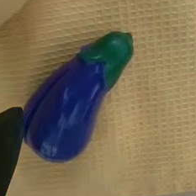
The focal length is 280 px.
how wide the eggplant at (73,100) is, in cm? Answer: Roughly 2.9 centimetres
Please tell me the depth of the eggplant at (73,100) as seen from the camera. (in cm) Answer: Roughly 12.6 centimetres
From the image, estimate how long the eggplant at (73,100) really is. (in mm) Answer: Roughly 65 millimetres
